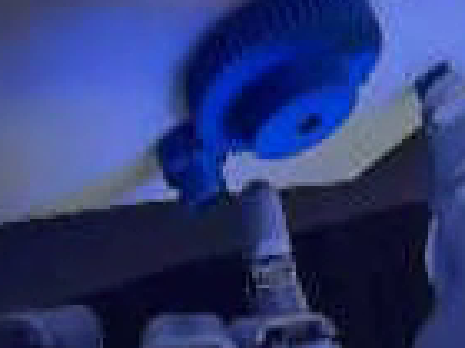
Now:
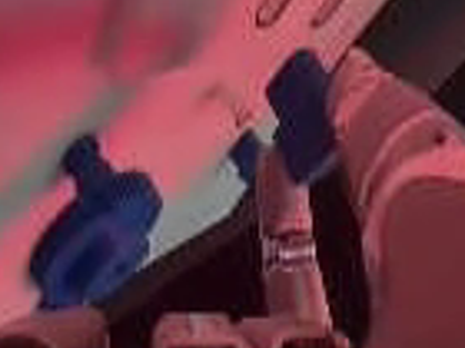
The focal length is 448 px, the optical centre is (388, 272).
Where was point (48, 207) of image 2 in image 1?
out of view
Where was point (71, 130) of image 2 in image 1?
out of view
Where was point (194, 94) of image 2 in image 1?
out of view
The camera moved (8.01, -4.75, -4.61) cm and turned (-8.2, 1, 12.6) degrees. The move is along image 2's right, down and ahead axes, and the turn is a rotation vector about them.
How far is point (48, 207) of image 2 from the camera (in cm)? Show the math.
In image 1: out of view, so can't triangulate
Depth: about 13.0 cm
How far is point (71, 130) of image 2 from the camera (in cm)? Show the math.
In image 1: out of view, so can't triangulate
Depth: about 11.3 cm
